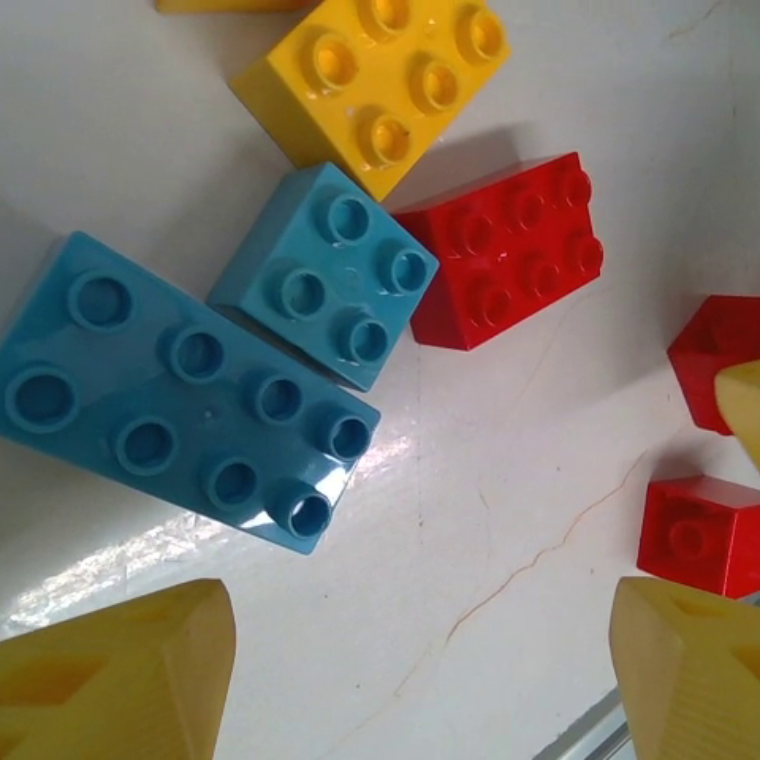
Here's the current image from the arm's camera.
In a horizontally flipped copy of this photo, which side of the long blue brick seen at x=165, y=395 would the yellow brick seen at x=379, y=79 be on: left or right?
left

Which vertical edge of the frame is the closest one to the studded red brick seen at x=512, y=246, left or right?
right

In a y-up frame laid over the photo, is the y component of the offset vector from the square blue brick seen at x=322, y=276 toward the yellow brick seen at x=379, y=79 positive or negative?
positive

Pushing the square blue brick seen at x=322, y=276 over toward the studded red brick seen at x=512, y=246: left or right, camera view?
right

